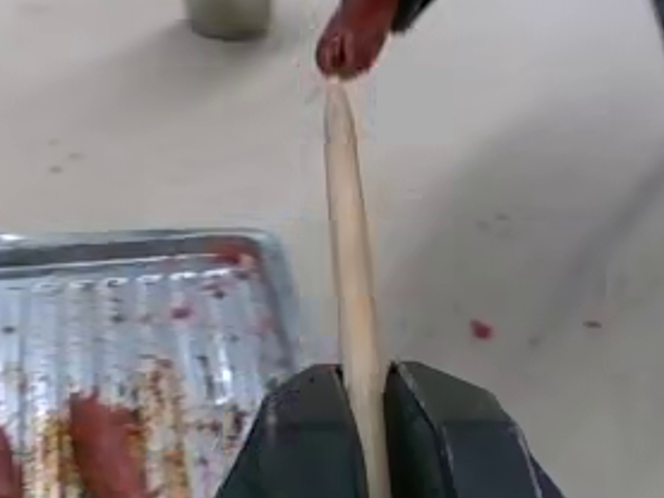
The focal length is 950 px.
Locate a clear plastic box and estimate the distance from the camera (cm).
can't see any clear plastic box

Give me the range from the camera to pixel (85, 298).
~34.4 cm

Locate the wooden skewer and estimate the distance from the camera (cm).
(353, 288), 11.1 cm

